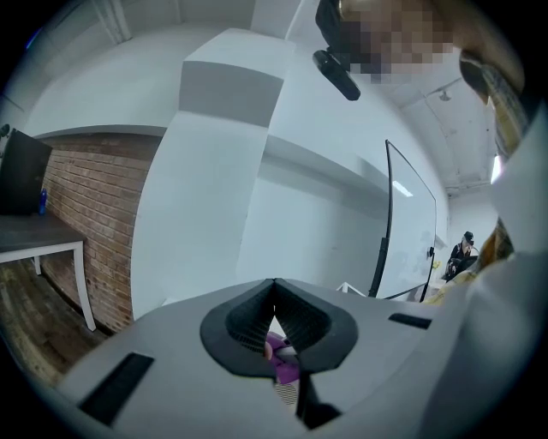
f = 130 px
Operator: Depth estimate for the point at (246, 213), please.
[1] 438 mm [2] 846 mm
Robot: 1
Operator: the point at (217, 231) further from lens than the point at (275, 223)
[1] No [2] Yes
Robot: 1
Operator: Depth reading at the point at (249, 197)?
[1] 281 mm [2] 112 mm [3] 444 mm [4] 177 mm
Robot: 3
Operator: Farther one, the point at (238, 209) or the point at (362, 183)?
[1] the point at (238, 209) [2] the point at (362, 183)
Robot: 2
